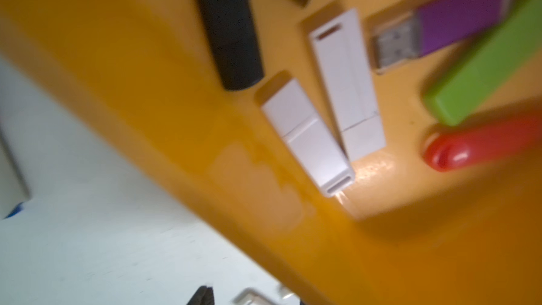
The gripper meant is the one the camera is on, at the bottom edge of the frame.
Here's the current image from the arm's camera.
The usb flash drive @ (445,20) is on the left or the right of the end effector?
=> Right
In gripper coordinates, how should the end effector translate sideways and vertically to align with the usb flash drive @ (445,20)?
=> Right: 67 millimetres; up: 103 millimetres
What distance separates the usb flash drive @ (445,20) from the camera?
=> About 74 millimetres
